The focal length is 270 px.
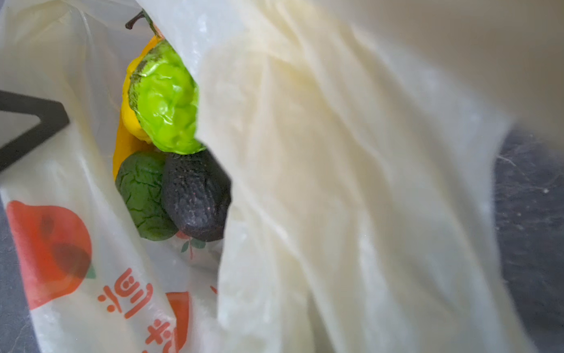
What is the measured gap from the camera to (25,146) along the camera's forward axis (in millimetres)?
157

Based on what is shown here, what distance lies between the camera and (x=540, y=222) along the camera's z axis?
0.138 m

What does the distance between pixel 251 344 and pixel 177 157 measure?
4.81 inches

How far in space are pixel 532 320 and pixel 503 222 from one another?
0.137 ft

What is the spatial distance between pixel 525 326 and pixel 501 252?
3.1 cm

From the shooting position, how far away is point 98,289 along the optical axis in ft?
0.494

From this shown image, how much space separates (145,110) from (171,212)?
0.063m

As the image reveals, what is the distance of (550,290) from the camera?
0.439 feet

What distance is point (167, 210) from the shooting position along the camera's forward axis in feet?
0.566

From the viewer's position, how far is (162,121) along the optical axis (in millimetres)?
135

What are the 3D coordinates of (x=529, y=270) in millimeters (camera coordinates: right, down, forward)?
(118, 42, 138)

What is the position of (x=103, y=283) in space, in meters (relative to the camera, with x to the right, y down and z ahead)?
(-0.101, 0.056, 0.153)

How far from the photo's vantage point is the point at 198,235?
16.7cm

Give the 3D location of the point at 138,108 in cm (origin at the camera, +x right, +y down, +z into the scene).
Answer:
(-7.6, -3.4, 13.9)

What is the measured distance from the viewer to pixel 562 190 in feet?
0.446

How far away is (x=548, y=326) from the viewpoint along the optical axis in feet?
0.435
